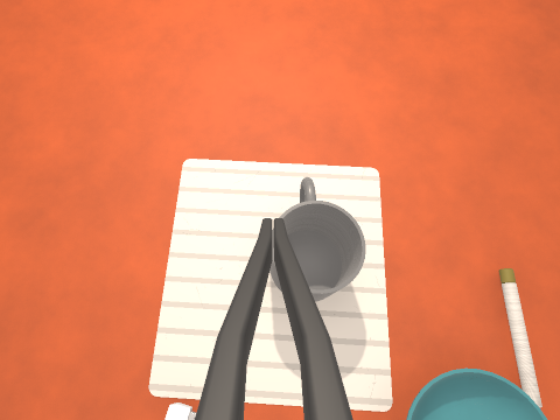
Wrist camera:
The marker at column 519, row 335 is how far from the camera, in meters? The depth is 0.34 m.
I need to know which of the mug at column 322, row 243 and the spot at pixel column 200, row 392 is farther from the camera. The farther one is the mug at column 322, row 243.
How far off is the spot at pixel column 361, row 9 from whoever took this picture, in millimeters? Maybe 493 mm.
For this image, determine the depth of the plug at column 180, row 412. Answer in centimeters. The camera is 31 cm from the plug at column 180, row 412.
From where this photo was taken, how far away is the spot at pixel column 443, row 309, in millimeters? The depth is 359 mm.
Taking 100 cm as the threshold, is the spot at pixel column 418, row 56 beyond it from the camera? no
